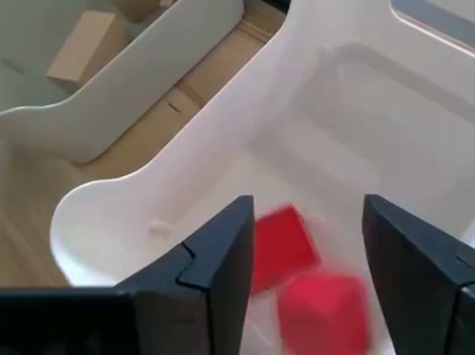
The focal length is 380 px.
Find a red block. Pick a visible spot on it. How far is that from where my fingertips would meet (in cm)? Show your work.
Where the fingertips would meet: at (313, 210), depth ≈ 10.9 cm
Red block: at (286, 256), depth ≈ 18.8 cm
Ahead = object depth - fingertip depth = 18.8 - 10.9 = 7.9 cm
Right of the fingertips ≈ -0.6 cm
Down from the fingertips ≈ 3.6 cm
Straight-line distance = sqrt(ahead^2 + right^2 + down^2) = sqrt(7.9^2 + (-0.6)^2 + 3.6^2) = 8.7 cm
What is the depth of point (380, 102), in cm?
23.9
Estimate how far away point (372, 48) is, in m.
0.245
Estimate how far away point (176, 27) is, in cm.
25.1
